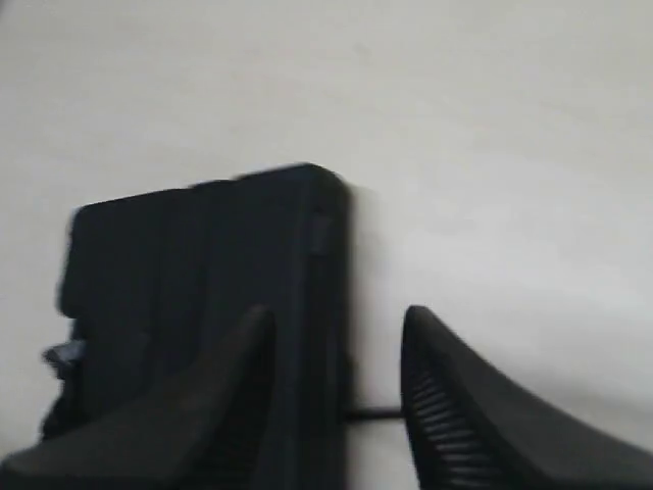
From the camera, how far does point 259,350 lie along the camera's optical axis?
3.90 inches

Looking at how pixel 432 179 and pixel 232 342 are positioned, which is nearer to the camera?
pixel 232 342

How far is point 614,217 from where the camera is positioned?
25.0 cm

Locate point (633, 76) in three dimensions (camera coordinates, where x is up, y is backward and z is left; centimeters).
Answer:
(7.6, -25.9, -15.7)

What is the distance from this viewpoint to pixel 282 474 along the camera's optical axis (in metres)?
0.229

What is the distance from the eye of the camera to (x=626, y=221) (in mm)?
248

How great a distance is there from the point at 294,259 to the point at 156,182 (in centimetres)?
18.4

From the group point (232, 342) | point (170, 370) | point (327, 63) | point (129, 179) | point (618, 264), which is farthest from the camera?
point (129, 179)

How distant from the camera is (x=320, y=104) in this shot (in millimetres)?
338

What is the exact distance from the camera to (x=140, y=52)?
0.429 metres

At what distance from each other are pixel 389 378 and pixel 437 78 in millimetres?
180

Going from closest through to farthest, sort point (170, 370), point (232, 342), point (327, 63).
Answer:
point (232, 342), point (170, 370), point (327, 63)

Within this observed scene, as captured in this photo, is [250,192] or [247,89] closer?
[250,192]

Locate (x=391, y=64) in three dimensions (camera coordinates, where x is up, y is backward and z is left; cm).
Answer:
(10.2, -32.1, -4.2)

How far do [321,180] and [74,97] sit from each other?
0.304 meters

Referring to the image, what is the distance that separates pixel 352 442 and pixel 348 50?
245 millimetres

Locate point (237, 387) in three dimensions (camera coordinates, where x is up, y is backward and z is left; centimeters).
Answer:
(-2.6, -8.1, 1.4)

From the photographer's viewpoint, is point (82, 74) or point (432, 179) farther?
point (82, 74)

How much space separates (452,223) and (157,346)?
0.186 metres

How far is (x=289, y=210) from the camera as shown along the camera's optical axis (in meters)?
0.267

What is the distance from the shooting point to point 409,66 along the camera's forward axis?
0.315 metres

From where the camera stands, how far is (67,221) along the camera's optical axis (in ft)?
1.414

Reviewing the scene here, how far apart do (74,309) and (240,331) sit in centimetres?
28.4
